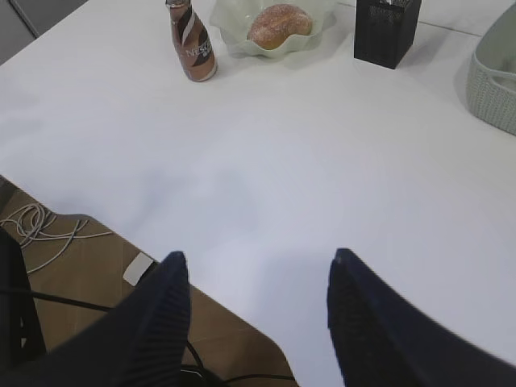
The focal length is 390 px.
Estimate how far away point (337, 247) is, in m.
0.469
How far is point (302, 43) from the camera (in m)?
0.657
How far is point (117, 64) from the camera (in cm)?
74.7
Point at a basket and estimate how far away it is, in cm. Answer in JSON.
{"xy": [492, 78], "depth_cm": 47.4}
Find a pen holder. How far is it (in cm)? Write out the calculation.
Location: (385, 26)
Endpoints: (356, 31), (414, 35)
Size in the image = √((414 − 356)² + (35 − 31)²) = 58 px
True size ≈ 8.8 cm
Depth = focal length × true size ÷ size in the image = 390 × 8.8 ÷ 58 = 59.2 cm
